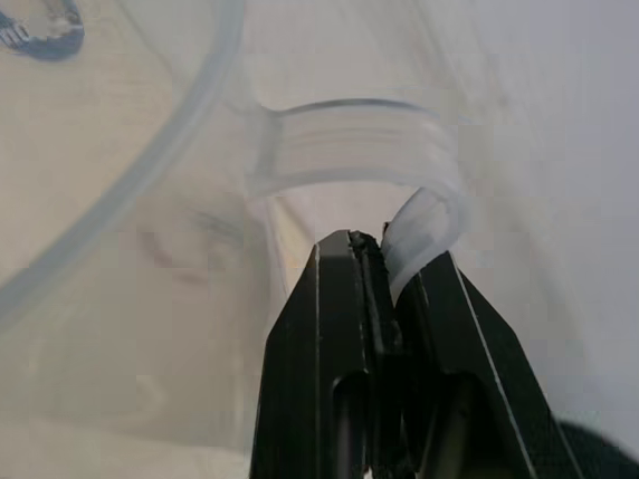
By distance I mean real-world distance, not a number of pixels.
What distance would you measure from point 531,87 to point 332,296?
537 mm

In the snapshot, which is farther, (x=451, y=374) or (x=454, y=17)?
(x=454, y=17)

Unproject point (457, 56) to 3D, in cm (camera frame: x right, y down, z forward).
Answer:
(16.0, -21.3, 51.2)

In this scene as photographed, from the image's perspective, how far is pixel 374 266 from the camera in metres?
0.07

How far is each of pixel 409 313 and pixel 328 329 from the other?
1.3 centimetres

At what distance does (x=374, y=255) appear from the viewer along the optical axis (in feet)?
0.25

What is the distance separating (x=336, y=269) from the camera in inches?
2.82

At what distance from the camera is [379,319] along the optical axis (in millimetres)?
65

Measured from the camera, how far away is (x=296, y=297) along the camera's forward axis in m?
0.07

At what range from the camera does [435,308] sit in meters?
0.07

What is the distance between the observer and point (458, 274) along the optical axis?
0.07 metres

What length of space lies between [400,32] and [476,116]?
0.441ft

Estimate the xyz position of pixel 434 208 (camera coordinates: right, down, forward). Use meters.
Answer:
(0.020, -0.005, 0.076)

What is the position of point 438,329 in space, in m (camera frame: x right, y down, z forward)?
(0.017, 0.013, 0.062)

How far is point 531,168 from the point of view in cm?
53.6

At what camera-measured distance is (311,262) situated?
7.3 cm

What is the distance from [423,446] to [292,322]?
0.089 ft
